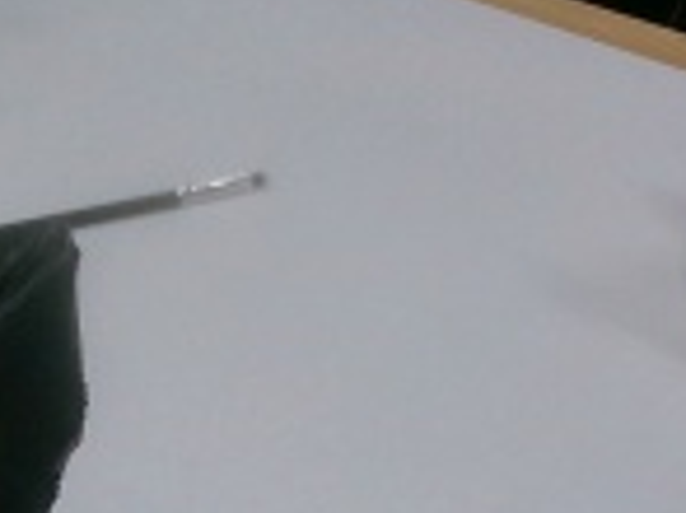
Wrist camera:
1. When you look at this photo, can you tell me which of the two, point 296,53 or point 44,328, is positioned farther away from the camera that took it?
point 296,53
2. So how far away from us is point 679,296 in this picture? In centimetres, please. No need to be exact. Spell it out.
thirty-four centimetres
3. Find the distance between point 623,123 and the camera. In centimetres, please. No need to be exact. Spell it out.
forty-five centimetres
4. checking depth order, point 660,118 or point 203,277 nearer the camera?
point 203,277
